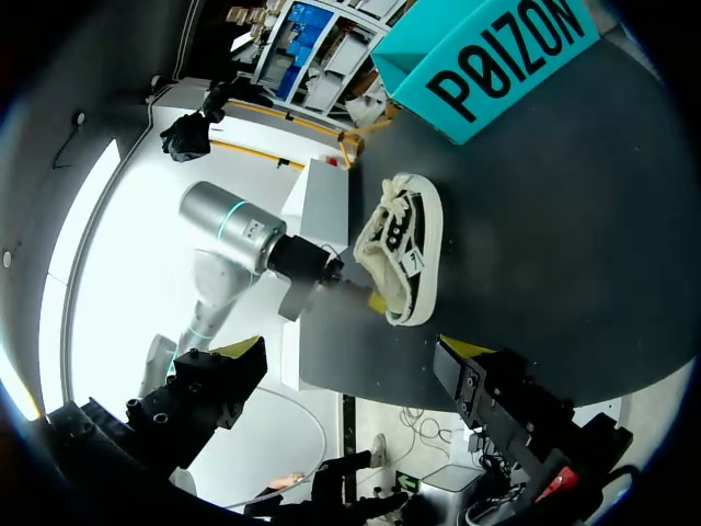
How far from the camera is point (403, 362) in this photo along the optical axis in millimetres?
361

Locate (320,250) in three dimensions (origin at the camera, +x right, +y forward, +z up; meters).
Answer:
(-0.046, 0.338, 0.015)

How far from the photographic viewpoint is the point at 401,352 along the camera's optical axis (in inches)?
14.63

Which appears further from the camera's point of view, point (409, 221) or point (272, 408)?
point (272, 408)

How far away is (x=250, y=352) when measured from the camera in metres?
0.091

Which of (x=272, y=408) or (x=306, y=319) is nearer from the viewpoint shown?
(x=306, y=319)

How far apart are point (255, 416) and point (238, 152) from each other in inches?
91.52

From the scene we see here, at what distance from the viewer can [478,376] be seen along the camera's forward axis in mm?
63

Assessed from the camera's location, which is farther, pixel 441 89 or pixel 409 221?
pixel 409 221

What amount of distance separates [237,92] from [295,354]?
2.246m

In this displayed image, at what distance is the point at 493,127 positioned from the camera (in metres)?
0.267

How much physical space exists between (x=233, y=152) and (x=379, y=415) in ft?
8.598

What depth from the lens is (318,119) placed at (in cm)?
217.9

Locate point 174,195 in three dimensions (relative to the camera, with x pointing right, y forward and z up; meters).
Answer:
(-1.511, 1.499, 0.554)

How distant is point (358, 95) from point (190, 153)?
5.772ft

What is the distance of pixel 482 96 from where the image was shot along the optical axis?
0.767 ft

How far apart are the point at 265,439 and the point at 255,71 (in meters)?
3.331

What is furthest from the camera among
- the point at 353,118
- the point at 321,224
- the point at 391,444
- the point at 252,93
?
the point at 353,118

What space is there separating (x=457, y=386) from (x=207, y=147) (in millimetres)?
1733

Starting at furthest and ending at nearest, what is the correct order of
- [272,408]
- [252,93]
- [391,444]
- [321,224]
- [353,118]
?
1. [353,118]
2. [252,93]
3. [272,408]
4. [391,444]
5. [321,224]

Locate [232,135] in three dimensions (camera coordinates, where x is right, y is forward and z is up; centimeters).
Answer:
(-123.1, 192.0, 129.7)

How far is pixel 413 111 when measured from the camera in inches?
11.03

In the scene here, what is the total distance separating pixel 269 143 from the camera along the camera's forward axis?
211.6cm
